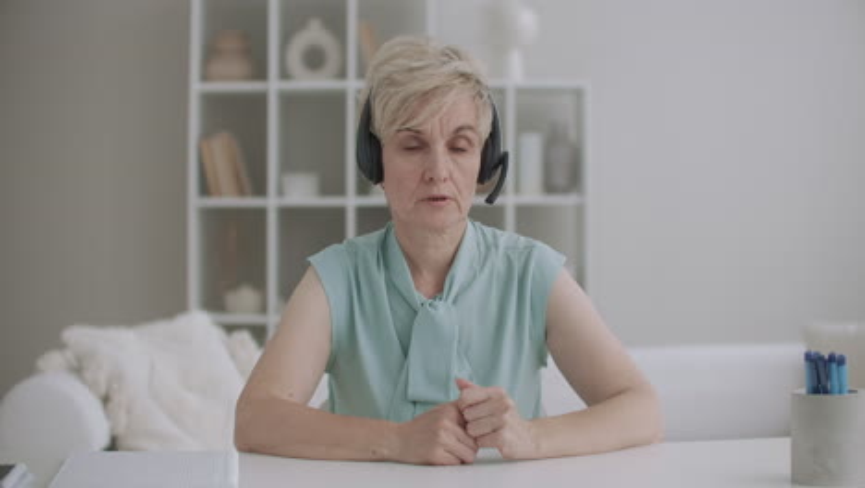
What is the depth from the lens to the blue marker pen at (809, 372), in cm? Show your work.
Opposite edges: (809, 350), (811, 394)
Actual span across the line of sight ≈ 4.3 cm
Apparent span = sqrt((811 - 809)^2 + (394 - 350)^2) = 44 px
Focal length ≈ 1100 px
Distance from the camera = focal length * actual span / apparent span = 1100 * 4.3 / 44 = 107.5 cm
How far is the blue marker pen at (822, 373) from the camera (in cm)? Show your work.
Opposite edges: (821, 353), (825, 393)
Actual span across the line of sight ≈ 4.0 cm
Apparent span = sqrt((825 - 821)^2 + (393 - 353)^2) = 40 px
Distance from the camera = focal length * actual span / apparent span = 1100 * 4.0 / 40 = 110.0 cm
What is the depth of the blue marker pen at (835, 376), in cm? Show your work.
Opposite edges: (835, 353), (835, 394)
Actual span across the line of sight ≈ 4.0 cm
Apparent span = 394 - 353 = 41 px
Distance from the camera = focal length * actual span / apparent span = 1100 * 4.0 / 41 = 107.3 cm
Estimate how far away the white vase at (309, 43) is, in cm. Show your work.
Opposite edges: (313, 17), (313, 80)
Actual span across the line of sight ≈ 23.0 cm
Apparent span = 80 - 17 = 63 px
Distance from the camera = focal length * actual span / apparent span = 1100 * 23.0 / 63 = 401.6 cm
